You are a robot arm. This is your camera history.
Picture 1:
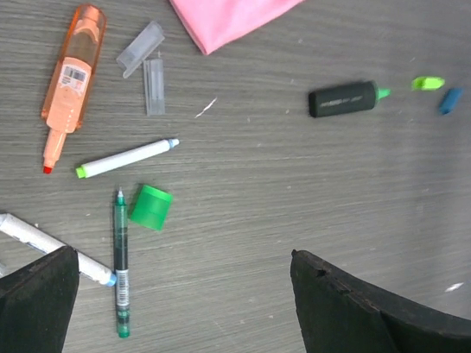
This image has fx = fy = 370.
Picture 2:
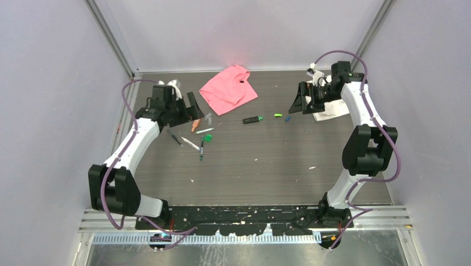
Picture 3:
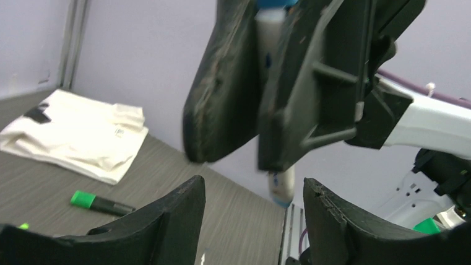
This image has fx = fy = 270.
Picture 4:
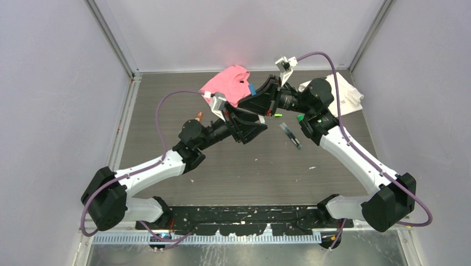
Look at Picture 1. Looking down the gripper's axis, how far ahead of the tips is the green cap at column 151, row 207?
Approximately 10.3 centimetres.
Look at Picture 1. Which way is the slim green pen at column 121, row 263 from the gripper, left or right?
I'd say left.
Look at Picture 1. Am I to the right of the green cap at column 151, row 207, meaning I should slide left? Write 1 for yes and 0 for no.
1
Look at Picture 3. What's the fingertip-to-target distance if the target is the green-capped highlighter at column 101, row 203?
Estimated at 43.5 centimetres.
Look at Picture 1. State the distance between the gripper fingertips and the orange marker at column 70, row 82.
I'd put it at 16.0 centimetres.
